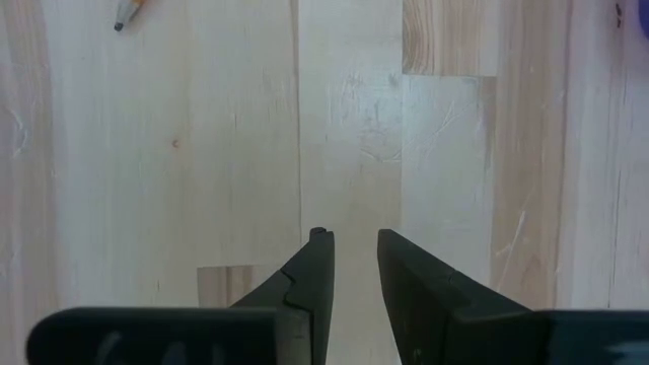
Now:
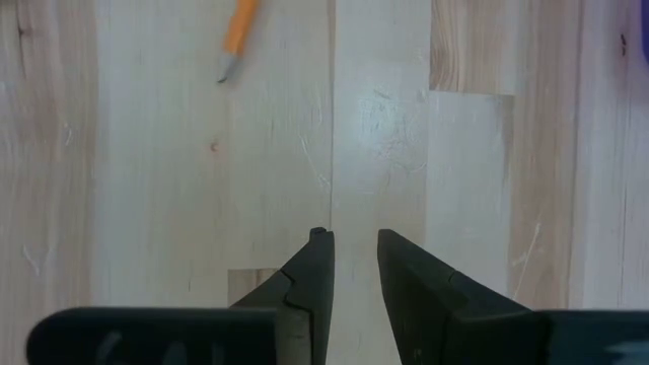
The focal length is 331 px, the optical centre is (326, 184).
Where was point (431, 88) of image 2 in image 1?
[404, 72]
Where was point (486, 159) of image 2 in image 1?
[465, 146]
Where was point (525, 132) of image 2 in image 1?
[509, 115]
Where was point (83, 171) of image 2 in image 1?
[43, 172]
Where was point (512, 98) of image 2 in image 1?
[494, 80]
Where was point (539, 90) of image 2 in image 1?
[524, 70]
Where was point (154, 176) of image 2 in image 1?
[116, 175]
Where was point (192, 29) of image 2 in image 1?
[145, 20]
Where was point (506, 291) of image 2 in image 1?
[490, 283]
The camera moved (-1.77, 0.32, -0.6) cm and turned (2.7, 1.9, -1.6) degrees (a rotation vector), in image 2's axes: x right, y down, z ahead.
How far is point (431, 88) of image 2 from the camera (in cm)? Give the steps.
In image 1: (404, 72)
Lens distortion: small
With the camera's turn undone = (404, 72) rotated by (-2.7, -1.9, 1.6) degrees = (394, 92)
Disparity in x = 394 - 431 = -37 px
Pixels from centre = 394 - 326 = 68 px
Depth = (focal length * move right - pixels from centre * move ahead) / disparity = (331 * (-1.77) - 68 * (-0.6)) / (-37) = (-585.87 - (-40.8)) / (-37) = -545.07 / (-37) = 14.7 cm
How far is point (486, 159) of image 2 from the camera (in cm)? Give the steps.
In image 1: (465, 146)
Lens distortion: small
With the camera's turn undone = (465, 146) rotated by (-2.7, -1.9, 1.6) degrees = (453, 166)
Disparity in x = 453 - 486 = -33 px
Pixels from centre = 453 - 326 = 127 px
Depth = (focal length * move right - pixels from centre * move ahead) / disparity = (331 * (-1.77) - 127 * (-0.6)) / (-33) = (-585.87 - (-76.2)) / (-33) = -509.67 / (-33) = 15.4 cm
